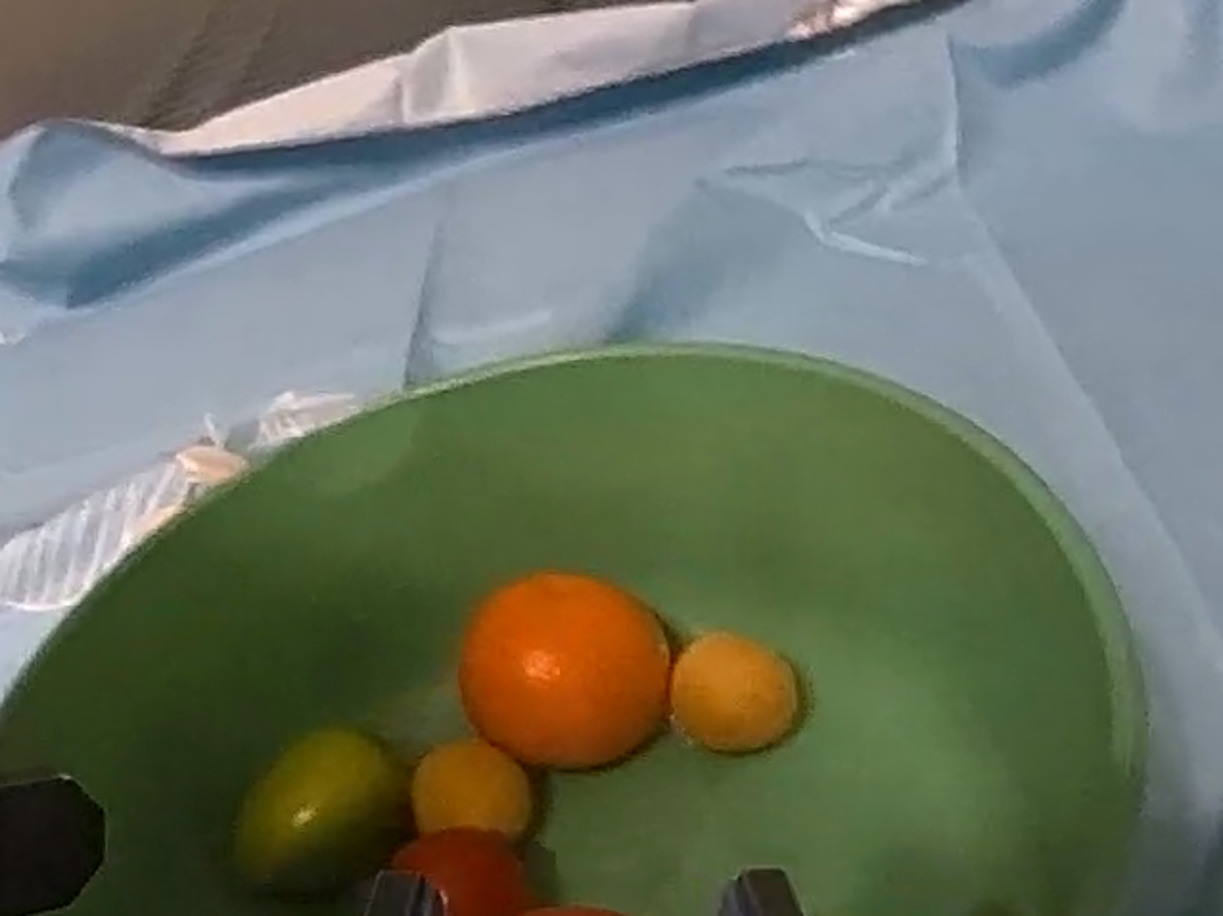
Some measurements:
1. Set the gripper width for the orange located at column 560, row 658: how wide is it in inches?
1.8 inches.
2. What distance separates the orange located at column 560, row 658 from the camera in inches?
9.9 inches.
3. please estimate depth for the green bowl
In inches, please.
8.9 inches.
